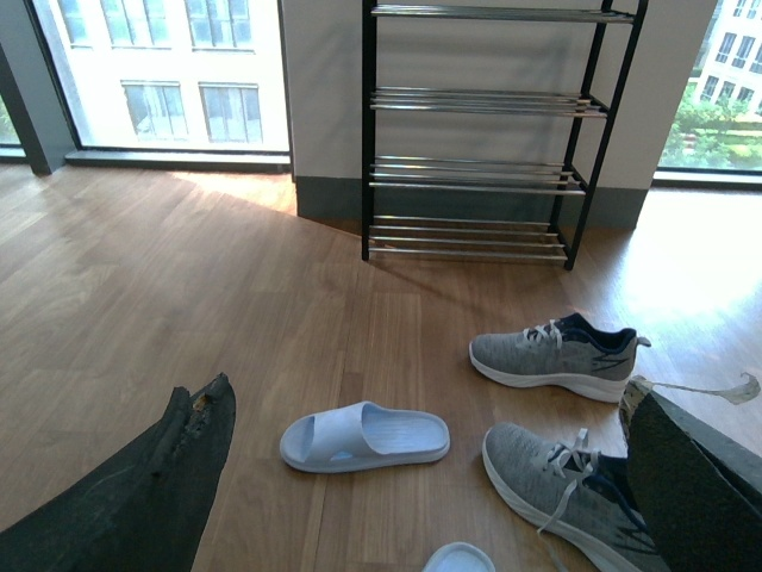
How long does the slide measure from end to end? [millimeters]
236 millimetres
Could a parallel gripper set to 160 millimetres close around the slide? Answer yes or no.
yes
What's the depth of the slide in this frame? [millimeters]
625 millimetres
